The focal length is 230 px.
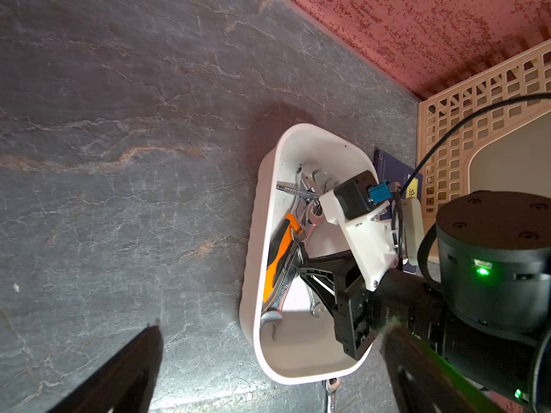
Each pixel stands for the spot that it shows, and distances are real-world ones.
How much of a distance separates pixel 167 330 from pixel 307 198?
0.214 meters

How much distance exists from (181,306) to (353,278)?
0.175 meters

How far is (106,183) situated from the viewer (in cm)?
21.2

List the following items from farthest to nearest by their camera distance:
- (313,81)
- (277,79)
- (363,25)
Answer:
(363,25) → (313,81) → (277,79)

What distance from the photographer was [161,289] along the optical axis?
227mm

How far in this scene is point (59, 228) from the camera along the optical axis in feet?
0.631

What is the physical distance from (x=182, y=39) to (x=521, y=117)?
501 millimetres

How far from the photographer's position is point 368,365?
0.361 metres

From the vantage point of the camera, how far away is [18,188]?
18.2cm

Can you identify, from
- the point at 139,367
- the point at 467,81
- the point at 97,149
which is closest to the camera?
the point at 139,367

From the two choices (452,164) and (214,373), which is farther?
(452,164)

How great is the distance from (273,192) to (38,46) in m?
0.236

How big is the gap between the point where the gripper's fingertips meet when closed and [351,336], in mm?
145

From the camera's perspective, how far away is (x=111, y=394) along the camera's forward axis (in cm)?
6.7

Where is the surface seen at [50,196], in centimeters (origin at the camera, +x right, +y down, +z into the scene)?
(-18.9, -0.8, 19.1)

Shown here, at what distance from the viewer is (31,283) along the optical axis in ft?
0.592

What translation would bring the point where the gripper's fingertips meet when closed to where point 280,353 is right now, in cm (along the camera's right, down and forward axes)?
(0.6, 10.3, 16.3)

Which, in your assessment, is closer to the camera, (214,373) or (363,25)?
(214,373)

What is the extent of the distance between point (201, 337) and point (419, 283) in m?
0.215

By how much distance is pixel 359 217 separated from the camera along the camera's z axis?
208mm

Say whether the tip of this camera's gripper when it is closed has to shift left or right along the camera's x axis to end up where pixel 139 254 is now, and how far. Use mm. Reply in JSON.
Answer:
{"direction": "left", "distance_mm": 129}

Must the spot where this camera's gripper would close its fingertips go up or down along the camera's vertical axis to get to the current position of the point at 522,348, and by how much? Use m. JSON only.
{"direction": "down", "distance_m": 0.031}

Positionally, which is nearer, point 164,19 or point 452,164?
point 164,19

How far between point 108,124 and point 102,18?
10.1 centimetres

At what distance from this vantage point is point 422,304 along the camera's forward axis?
187 millimetres

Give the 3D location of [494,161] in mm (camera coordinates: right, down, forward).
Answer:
(365, -71, 389)

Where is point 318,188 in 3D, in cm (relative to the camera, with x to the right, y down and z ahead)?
(6.0, -2.4, 33.0)
